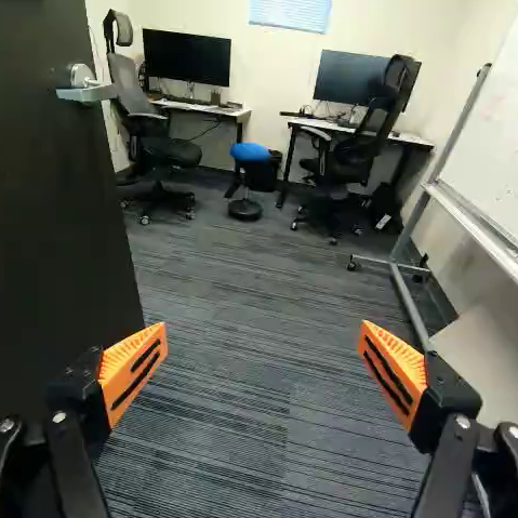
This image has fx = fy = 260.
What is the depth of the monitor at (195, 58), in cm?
239.1
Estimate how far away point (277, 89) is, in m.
2.501
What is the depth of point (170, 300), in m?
1.425
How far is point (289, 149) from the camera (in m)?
2.575
